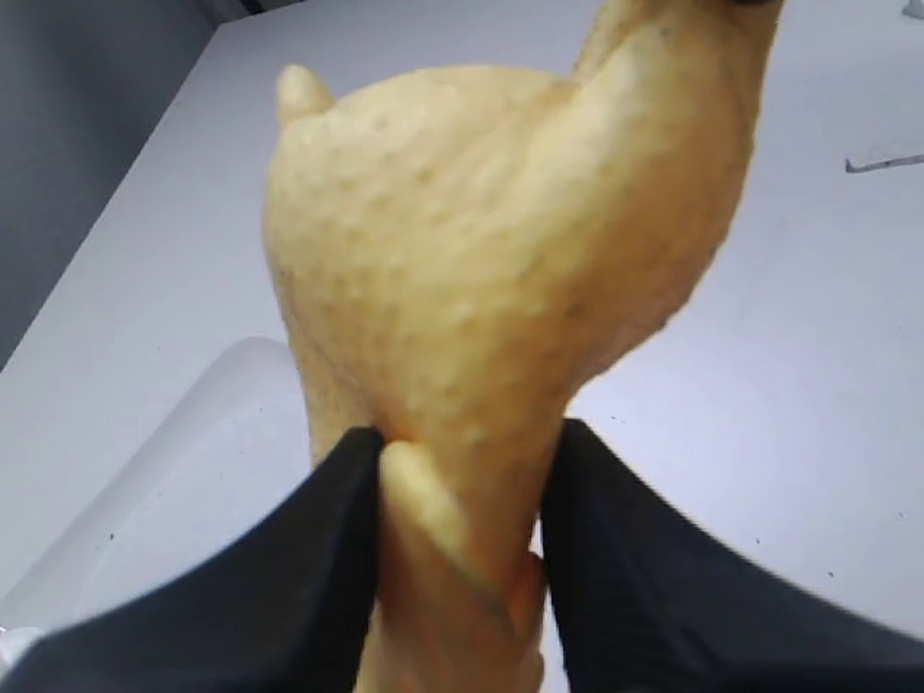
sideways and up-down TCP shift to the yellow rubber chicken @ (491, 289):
right 0.002 m / up 0.046 m
